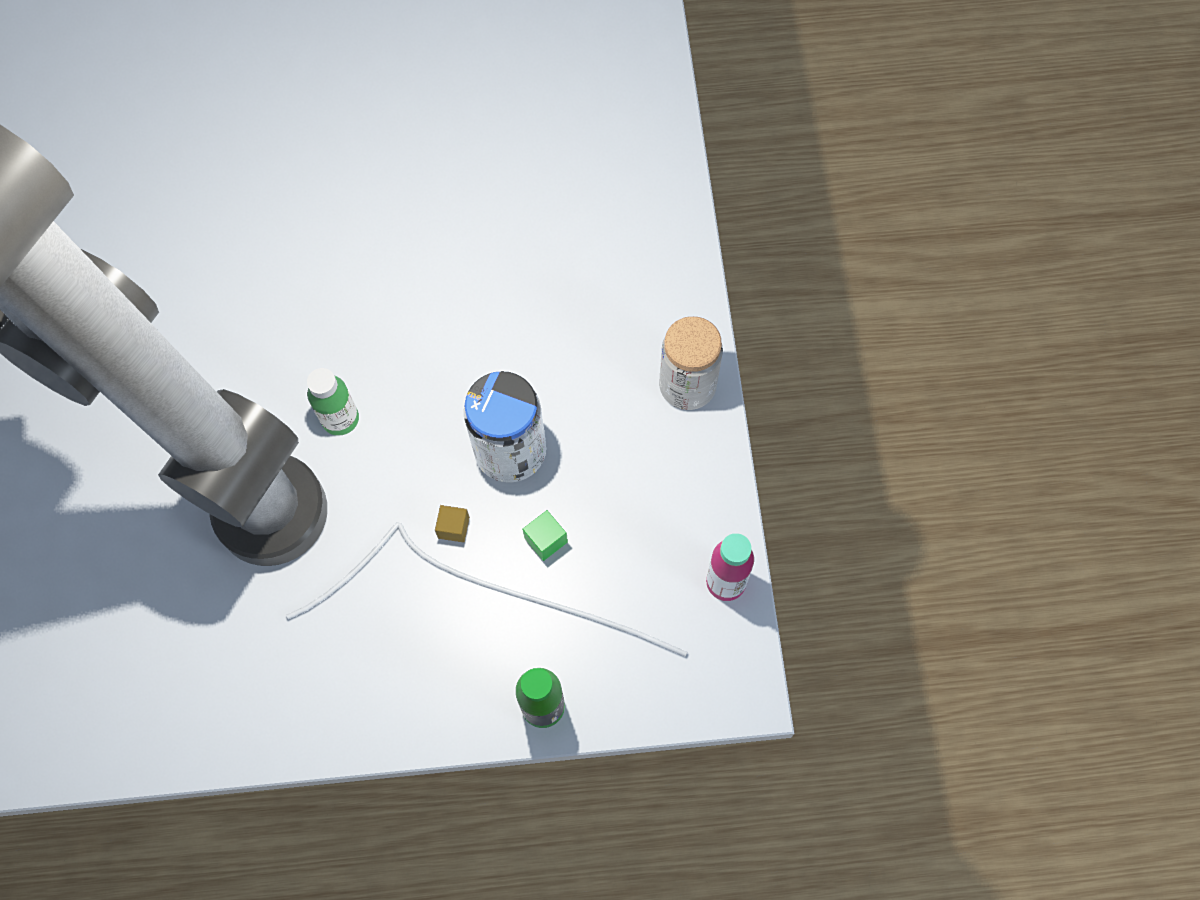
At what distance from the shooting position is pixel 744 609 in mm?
1357

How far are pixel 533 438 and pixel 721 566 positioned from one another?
0.785 ft

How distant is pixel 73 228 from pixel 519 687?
2.690 feet

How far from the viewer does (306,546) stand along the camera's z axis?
137.4 cm

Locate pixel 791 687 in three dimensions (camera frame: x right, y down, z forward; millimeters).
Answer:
(327, 405, 2148)

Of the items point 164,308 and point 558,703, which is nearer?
point 558,703

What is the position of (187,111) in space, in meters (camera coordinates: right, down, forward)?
(-0.526, -0.432, 1.607)

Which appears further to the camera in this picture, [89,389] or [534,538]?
[534,538]

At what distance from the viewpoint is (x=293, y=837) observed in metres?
2.07

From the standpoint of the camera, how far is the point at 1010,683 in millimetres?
2147

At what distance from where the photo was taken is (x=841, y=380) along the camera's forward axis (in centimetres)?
236.1

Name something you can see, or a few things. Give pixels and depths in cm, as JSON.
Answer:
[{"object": "cube", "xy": [452, 523], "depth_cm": 136.6}, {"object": "bottle", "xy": [730, 567], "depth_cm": 126.7}]

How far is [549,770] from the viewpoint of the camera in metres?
2.10

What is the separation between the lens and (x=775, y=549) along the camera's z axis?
7.348ft

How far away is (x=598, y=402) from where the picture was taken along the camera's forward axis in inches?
57.08

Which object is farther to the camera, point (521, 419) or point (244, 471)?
point (521, 419)

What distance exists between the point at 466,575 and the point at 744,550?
1.028 ft

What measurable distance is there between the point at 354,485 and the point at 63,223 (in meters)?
0.52
